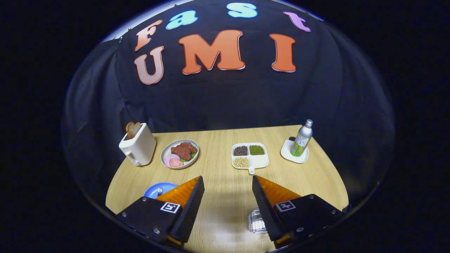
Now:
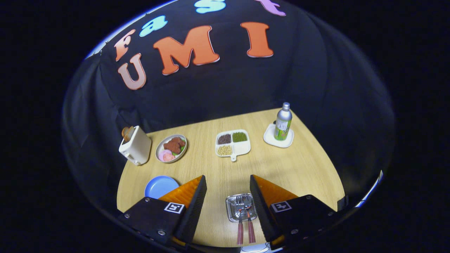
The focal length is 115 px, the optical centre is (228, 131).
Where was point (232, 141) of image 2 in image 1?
[249, 153]
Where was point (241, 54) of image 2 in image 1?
[266, 66]
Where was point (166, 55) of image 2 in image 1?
[190, 53]
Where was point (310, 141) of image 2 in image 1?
[323, 157]
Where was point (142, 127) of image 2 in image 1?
[148, 125]
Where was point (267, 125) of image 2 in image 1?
[283, 140]
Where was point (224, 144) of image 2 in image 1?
[241, 156]
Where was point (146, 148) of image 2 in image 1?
[150, 149]
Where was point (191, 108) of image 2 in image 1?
[205, 114]
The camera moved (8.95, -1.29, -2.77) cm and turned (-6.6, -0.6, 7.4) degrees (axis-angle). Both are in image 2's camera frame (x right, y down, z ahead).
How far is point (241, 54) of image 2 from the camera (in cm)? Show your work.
Match in image 1: (266, 66)
Lens distortion: too large to triangulate
Depth by eye: about 49.7 cm
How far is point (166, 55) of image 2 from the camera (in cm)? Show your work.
Match in image 1: (190, 53)
Lens distortion: too large to triangulate
Depth by eye: about 46.3 cm
